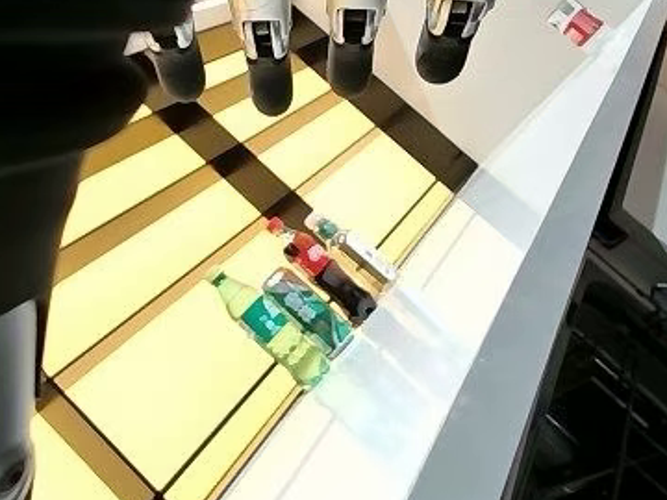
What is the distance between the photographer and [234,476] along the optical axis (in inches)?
31.24

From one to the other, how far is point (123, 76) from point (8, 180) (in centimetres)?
1.7

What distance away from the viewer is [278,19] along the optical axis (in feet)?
0.545

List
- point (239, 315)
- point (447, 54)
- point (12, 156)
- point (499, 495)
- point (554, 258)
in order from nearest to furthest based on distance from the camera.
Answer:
point (12, 156), point (447, 54), point (499, 495), point (554, 258), point (239, 315)

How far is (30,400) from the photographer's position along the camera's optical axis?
0.075 m

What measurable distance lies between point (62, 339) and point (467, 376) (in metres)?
0.708

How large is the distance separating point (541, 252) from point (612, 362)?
0.220 m

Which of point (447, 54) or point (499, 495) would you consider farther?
point (499, 495)

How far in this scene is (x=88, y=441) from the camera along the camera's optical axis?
755 millimetres

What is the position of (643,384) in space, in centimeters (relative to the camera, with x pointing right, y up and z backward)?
(26.6, -11.6, -53.9)

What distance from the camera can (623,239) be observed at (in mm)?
539

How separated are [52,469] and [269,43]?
724 mm

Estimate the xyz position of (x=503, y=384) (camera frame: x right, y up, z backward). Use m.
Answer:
(0.082, -0.065, -0.296)

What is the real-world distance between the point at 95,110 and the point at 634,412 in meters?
0.593

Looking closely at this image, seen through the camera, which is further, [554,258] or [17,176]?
[554,258]

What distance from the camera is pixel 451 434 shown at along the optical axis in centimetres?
26.1

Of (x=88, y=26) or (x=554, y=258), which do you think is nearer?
(x=88, y=26)

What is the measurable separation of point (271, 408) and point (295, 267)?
0.787ft

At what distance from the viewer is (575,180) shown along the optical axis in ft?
1.617

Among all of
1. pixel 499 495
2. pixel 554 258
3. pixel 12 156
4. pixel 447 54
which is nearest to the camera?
pixel 12 156

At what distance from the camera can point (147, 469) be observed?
76.4cm

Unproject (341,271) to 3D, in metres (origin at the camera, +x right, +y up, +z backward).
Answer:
(0.013, -0.037, -1.030)

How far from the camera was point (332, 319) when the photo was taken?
3.056 ft
